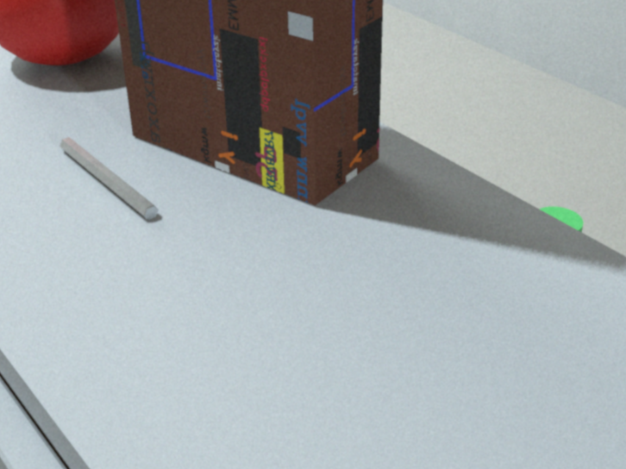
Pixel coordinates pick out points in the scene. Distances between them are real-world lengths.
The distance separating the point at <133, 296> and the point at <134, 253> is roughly 2 centimetres.
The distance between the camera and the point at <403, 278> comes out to 29 centimetres.
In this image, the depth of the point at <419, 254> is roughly 30 centimetres.
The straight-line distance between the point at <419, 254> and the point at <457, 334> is 4 centimetres.
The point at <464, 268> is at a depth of 29 centimetres.
